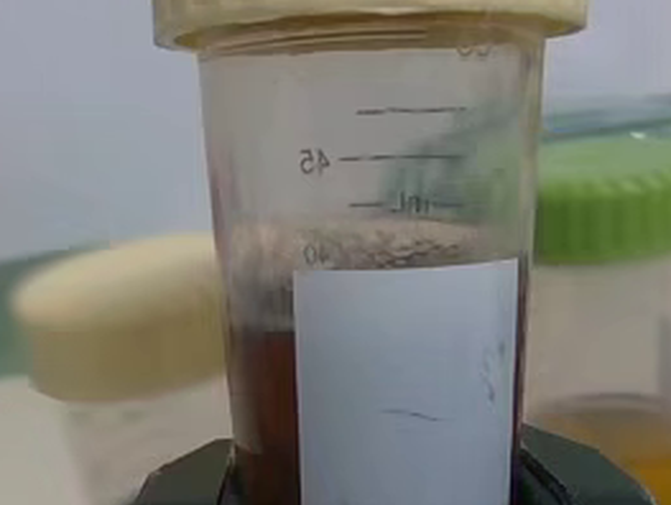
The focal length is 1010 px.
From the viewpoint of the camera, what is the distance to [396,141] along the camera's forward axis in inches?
2.94

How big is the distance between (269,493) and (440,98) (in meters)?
0.033

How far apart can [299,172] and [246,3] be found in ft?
0.041

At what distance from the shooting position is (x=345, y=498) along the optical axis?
0.075 metres

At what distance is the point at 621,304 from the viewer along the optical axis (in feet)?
0.486

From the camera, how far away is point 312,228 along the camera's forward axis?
2.98 inches

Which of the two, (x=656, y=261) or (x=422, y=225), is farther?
(x=656, y=261)

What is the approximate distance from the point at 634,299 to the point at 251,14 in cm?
9.3

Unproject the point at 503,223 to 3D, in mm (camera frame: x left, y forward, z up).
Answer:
(-13, 79, 2)

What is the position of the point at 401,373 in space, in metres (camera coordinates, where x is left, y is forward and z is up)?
(-0.005, 0.074, -0.009)

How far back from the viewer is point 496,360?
0.255 feet

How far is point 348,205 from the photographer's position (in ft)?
0.246

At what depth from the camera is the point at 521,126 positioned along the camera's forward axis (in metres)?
0.080

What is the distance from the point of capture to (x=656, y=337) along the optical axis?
0.500ft

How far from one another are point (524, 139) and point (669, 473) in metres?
0.097

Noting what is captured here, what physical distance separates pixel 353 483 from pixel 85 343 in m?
0.060

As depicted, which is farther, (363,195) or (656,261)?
(656,261)

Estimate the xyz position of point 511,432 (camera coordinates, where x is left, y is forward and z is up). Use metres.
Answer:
(-0.014, 0.081, -0.014)

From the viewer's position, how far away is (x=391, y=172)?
0.245 feet

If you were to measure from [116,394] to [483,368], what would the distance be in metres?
0.064
